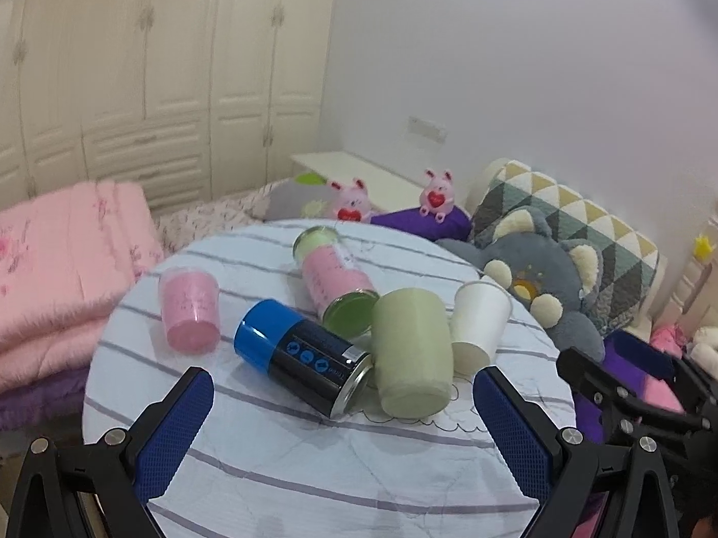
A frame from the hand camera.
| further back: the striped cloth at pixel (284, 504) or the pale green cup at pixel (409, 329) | pale green cup |
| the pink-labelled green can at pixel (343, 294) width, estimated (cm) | 6 |
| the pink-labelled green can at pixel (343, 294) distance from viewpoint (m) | 0.30 |
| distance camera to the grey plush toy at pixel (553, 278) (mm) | 720 |
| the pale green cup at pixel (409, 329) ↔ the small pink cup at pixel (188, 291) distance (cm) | 21 |
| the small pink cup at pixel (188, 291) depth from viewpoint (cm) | 28 |
